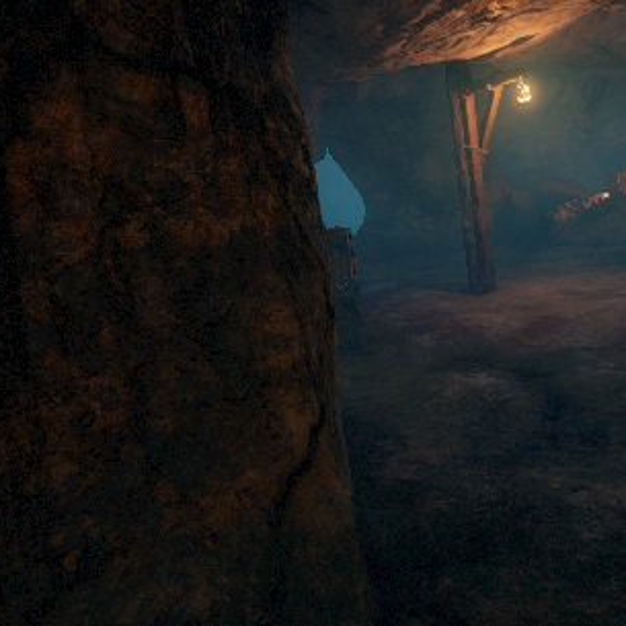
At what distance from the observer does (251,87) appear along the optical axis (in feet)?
12.7

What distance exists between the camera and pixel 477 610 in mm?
4105

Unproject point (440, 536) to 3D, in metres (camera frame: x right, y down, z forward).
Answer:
(0.85, 1.50, 4.94)

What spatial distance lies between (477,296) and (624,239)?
26.2 feet

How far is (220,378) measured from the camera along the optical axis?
3759 millimetres

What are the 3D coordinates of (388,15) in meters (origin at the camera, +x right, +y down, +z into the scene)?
(1.04, -4.10, 8.65)

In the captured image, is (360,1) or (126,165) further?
(360,1)

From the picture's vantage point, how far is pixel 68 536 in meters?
3.43

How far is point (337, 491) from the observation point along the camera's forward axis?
412 centimetres

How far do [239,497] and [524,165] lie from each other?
2147cm

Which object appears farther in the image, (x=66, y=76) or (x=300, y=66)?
(x=300, y=66)

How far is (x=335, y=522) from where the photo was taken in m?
4.00

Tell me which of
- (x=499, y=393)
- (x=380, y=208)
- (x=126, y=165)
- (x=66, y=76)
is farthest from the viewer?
(x=380, y=208)

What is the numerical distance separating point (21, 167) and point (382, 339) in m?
8.13

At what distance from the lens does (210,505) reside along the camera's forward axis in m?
3.70

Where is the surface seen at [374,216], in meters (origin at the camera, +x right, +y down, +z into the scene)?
(1.99, -3.30, 21.90)

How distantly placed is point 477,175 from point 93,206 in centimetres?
1105

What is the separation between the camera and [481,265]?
1351cm

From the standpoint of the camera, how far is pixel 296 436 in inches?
156

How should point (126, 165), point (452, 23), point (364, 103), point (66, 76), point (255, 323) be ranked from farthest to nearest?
point (364, 103)
point (452, 23)
point (255, 323)
point (126, 165)
point (66, 76)

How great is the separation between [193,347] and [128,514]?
0.92m

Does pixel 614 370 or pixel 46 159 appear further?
pixel 614 370

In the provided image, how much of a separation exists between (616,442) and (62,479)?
4.86m
